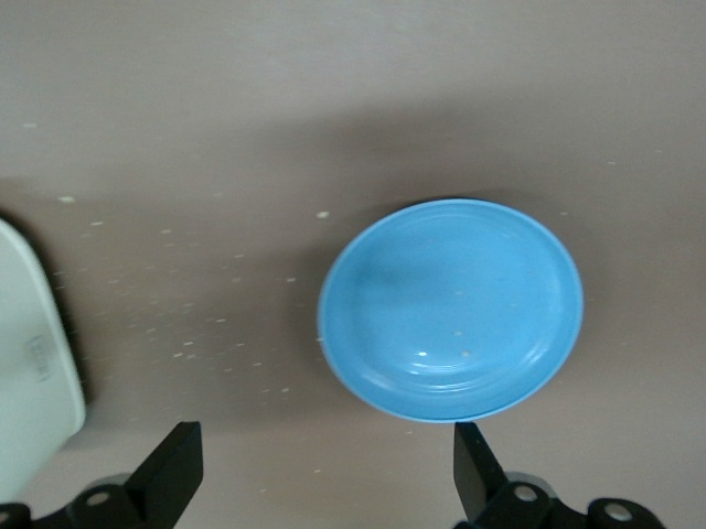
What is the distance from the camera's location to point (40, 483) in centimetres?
46.4

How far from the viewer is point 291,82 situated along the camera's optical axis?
28.8cm

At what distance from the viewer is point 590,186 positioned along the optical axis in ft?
1.020

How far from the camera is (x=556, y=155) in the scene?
30.2cm

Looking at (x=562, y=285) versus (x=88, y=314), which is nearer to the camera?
(x=562, y=285)

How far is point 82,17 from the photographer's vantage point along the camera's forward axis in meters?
0.276

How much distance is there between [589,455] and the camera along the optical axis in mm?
420

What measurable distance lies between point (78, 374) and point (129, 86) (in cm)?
26.9

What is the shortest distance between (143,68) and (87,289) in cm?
18.8

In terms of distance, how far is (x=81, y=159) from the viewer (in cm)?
31.4

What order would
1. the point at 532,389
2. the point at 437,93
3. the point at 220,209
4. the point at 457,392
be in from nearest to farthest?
the point at 437,93, the point at 220,209, the point at 532,389, the point at 457,392

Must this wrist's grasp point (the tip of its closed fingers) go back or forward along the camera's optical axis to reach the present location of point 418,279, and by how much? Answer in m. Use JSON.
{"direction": "forward", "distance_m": 0.175}

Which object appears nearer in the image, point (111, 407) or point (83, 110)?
point (83, 110)

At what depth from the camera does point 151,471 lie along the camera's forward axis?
0.381 feet

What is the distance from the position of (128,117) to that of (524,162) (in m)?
0.284

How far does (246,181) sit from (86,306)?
18.7 centimetres

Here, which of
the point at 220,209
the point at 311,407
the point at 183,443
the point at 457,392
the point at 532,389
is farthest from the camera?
the point at 311,407

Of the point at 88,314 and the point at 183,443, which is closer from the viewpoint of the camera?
the point at 183,443

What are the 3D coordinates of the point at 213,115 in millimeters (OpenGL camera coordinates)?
(-101, 108, -299)

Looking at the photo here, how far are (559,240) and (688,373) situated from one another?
18.4 cm

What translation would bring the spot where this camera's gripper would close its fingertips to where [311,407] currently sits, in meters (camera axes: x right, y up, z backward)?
(-0.033, -0.069, -0.241)

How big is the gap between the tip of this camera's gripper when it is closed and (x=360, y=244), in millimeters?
175

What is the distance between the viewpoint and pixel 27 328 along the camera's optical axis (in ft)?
1.061

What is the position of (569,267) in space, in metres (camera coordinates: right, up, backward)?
(0.157, 0.002, -0.314)

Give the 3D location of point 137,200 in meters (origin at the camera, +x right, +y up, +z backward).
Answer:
(-0.168, 0.053, -0.326)

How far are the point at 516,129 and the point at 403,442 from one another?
303 millimetres

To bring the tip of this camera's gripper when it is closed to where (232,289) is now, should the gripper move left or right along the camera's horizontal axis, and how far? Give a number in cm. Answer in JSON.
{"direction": "left", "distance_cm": 9.3}
